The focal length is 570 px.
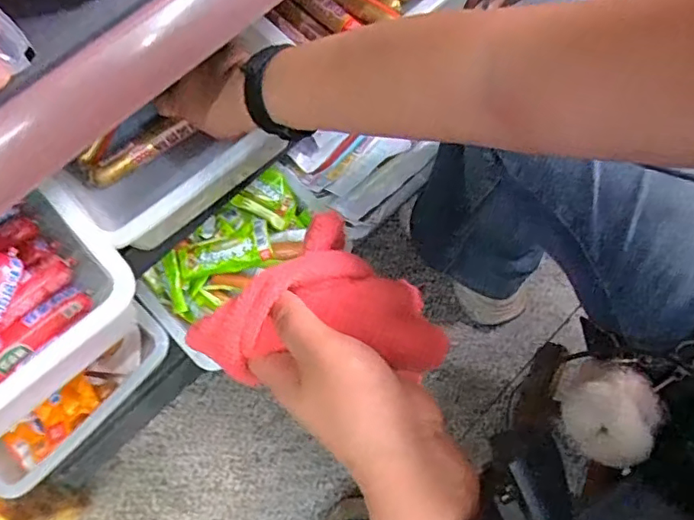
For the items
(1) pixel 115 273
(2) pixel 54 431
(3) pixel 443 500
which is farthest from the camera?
(2) pixel 54 431

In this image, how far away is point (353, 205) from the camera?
2.272ft

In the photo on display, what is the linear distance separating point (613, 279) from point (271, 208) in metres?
0.389

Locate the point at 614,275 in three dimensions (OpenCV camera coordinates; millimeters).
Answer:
(233, 14, 494)

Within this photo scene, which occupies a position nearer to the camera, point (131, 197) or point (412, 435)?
point (412, 435)

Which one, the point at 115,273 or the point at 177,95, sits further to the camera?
the point at 177,95

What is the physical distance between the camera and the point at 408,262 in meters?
0.929

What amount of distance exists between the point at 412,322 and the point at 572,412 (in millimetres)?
221

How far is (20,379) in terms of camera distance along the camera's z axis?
44.1 cm

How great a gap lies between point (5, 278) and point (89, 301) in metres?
0.071

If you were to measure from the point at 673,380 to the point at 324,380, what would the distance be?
34.3 centimetres

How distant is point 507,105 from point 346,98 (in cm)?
11.6

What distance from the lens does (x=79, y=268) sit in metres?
0.508

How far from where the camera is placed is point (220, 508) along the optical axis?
0.798 m

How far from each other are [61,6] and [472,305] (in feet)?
2.204

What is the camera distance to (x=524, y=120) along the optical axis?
1.000ft

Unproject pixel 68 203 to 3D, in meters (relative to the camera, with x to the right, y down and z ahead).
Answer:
(-0.220, -0.044, 0.446)

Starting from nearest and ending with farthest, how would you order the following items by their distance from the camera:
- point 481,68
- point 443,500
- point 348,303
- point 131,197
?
point 443,500 → point 481,68 → point 348,303 → point 131,197

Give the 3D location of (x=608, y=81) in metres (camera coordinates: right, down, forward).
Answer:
(0.128, -0.087, 0.276)

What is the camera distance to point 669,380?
1.552 ft

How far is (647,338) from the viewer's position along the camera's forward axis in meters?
0.500

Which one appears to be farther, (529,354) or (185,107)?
(529,354)

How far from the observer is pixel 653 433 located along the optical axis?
1.570 ft
